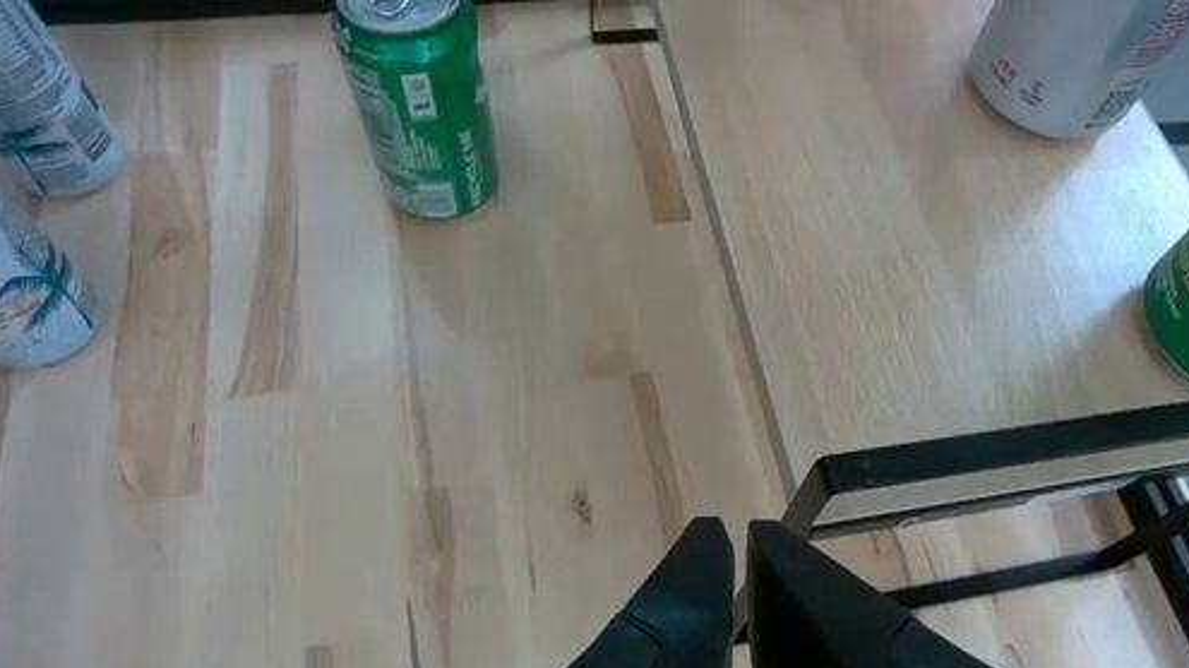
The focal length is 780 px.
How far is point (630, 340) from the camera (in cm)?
41.9
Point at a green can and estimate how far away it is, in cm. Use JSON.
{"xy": [404, 37], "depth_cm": 33.6}
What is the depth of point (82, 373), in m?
0.379
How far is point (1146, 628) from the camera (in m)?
0.375
